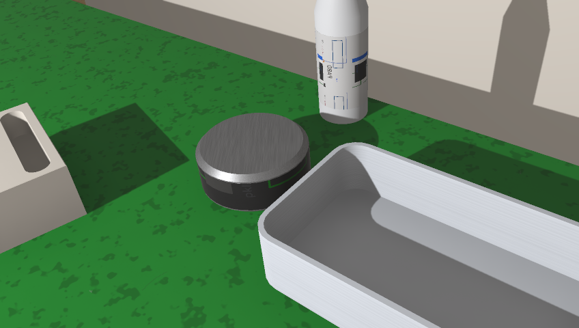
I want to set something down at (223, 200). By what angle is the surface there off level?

90°

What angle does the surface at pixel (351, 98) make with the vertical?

0°

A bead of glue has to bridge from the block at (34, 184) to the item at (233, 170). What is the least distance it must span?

88 millimeters

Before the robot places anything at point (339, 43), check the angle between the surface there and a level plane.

90°

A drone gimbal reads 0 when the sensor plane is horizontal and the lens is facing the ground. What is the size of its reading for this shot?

52°

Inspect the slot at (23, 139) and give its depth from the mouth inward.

23 millimeters

